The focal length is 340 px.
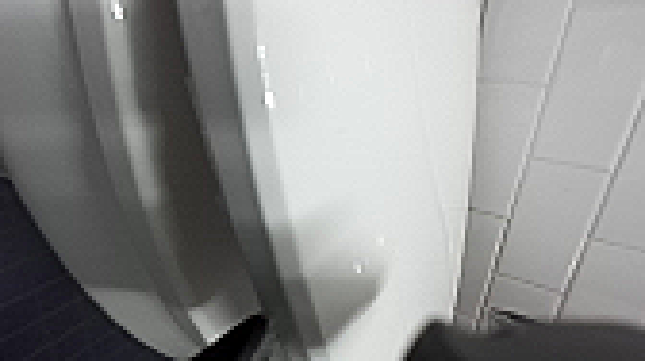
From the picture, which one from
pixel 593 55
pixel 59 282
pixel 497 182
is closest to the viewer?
pixel 593 55

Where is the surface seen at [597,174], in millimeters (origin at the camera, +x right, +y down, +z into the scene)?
(315, -17, 387)

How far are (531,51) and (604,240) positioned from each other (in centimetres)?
23.4

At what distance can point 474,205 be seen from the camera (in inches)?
18.01

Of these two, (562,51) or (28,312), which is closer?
(562,51)

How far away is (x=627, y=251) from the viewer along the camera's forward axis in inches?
15.34

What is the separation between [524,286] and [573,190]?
0.137 metres

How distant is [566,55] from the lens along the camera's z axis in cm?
37.6

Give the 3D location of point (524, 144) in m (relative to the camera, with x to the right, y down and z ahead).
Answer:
(0.248, -0.055, 0.414)

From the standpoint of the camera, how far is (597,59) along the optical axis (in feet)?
1.199

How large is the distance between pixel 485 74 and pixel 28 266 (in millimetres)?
674

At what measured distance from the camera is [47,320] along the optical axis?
53.0 cm

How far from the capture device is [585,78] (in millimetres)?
374

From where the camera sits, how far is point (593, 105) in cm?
37.5

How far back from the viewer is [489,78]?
416 mm

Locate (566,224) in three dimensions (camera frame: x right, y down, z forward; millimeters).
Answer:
(297, 42, 410)

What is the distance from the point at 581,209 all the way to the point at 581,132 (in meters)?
0.089

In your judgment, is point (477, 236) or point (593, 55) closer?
point (593, 55)

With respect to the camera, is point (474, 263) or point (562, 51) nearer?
point (562, 51)

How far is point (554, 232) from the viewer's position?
41.7 cm

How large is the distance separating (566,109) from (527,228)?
147 millimetres

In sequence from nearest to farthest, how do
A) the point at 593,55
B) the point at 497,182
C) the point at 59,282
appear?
the point at 593,55, the point at 497,182, the point at 59,282

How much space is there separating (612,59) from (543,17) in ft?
0.273
